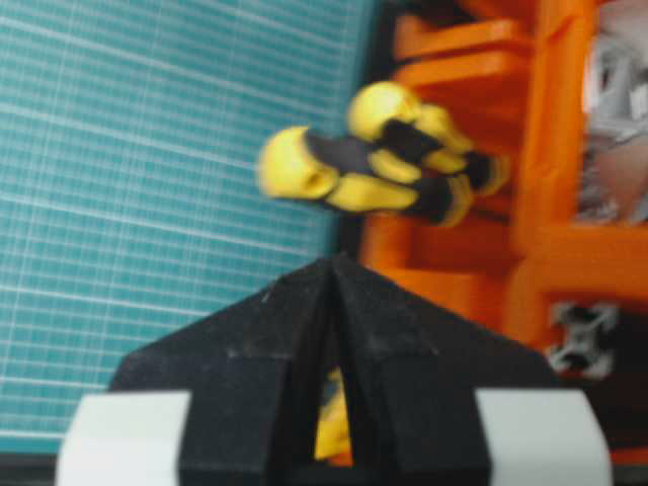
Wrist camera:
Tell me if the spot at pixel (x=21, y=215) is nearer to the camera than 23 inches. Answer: yes
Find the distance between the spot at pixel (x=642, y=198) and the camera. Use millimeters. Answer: 212 millimeters
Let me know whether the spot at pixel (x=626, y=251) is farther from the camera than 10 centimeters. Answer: yes
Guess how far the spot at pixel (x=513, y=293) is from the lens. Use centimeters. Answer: 21.0 centimeters
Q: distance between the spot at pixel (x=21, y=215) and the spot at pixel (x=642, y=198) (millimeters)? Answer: 308 millimeters
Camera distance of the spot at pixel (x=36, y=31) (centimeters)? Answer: 37.1 centimeters
